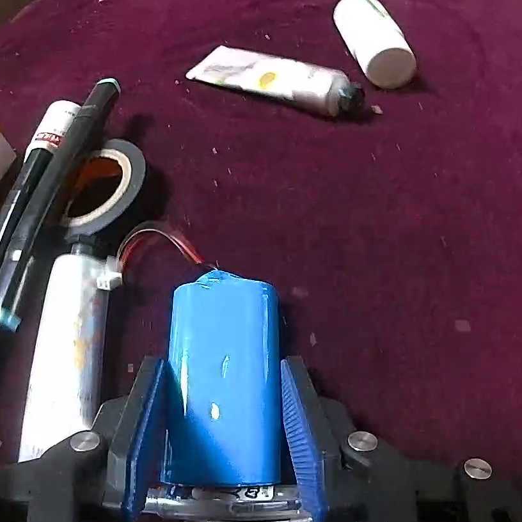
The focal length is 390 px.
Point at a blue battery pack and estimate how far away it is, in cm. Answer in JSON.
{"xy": [223, 336], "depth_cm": 11.8}
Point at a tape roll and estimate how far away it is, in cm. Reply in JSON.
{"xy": [120, 157], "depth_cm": 17.5}
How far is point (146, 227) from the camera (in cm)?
16.8
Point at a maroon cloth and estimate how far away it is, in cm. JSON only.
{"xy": [436, 247], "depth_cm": 13.4}
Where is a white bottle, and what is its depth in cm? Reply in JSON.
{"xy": [369, 31], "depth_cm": 16.8}
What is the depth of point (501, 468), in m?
0.09
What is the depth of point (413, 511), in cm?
5.5
